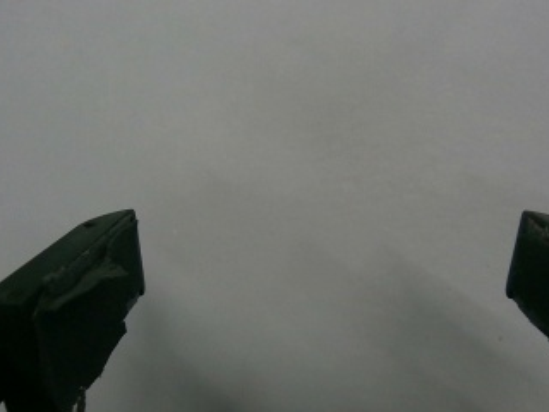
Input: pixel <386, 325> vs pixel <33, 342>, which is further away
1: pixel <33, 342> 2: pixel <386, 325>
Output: 2
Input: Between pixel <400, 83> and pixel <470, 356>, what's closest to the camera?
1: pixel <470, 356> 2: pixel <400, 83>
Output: 1
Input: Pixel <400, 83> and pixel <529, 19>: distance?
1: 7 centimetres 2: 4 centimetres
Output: 1
